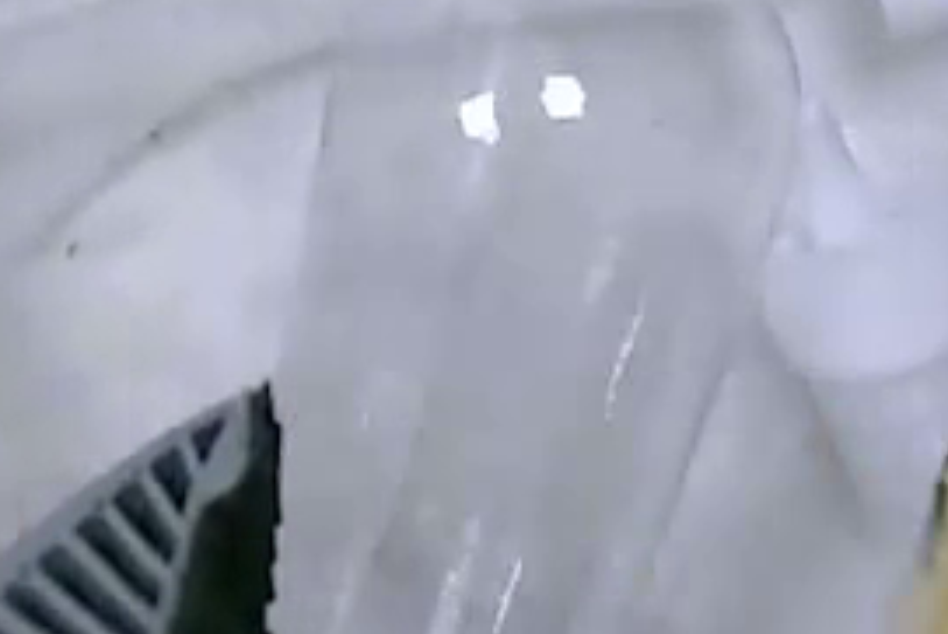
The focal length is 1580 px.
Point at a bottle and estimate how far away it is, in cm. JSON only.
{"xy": [554, 166], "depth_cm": 17.9}
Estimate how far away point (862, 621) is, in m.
0.19
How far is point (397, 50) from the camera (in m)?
0.18
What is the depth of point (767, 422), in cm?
18.6
